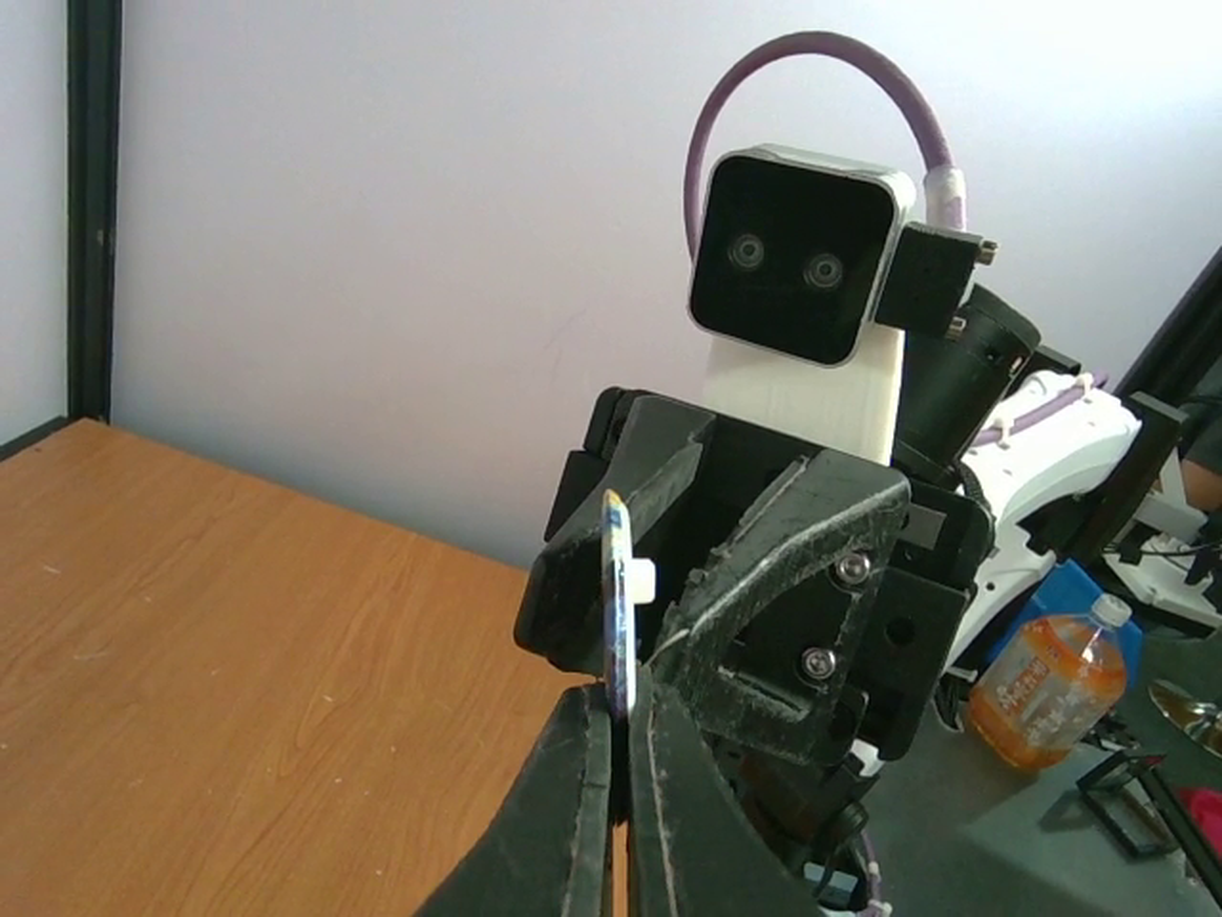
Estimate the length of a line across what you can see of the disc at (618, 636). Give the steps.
True size ~ 2.9 cm
Edge pixels: (617, 495), (620, 719)
Size in pixels = sqrt((620 - 617)**2 + (719 - 495)**2) = 224 px
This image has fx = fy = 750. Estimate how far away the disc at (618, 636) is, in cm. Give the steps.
Distance = focal length * true size / size in pixels = 750 * 2.9 / 224 = 9.7 cm
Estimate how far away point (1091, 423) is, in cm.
40.4
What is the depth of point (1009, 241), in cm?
66.0
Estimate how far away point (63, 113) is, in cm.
66.9
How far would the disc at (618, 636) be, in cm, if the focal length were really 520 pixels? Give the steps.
Distance = focal length * true size / size in pixels = 520 * 2.9 / 224 = 6.7 cm
